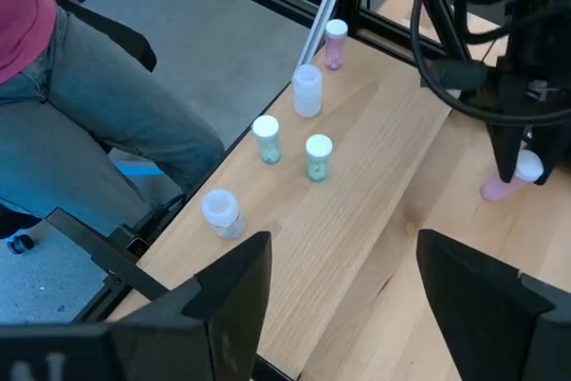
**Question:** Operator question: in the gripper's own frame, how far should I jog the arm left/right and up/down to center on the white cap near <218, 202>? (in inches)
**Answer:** In the end effector's frame, pointing the fingers straight at the white cap near <218, 202> calls for a shift of 4.1 inches to the left and 2.6 inches down.

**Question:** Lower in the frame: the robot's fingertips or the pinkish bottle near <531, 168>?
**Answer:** The robot's fingertips are lower in the frame.

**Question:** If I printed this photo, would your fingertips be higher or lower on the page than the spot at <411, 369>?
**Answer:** In the photo, the fingertips appear higher than the spot at <411, 369>.

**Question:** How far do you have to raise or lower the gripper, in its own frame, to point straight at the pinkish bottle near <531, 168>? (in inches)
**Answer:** In the gripper's own frame, the vertical correction needed to align with the pinkish bottle near <531, 168> is 1.1 inches down.

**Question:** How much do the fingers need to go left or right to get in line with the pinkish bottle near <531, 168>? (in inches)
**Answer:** The left/right gap between the gripper fingers and the pinkish bottle near <531, 168> measures 6.6 inches to the right.

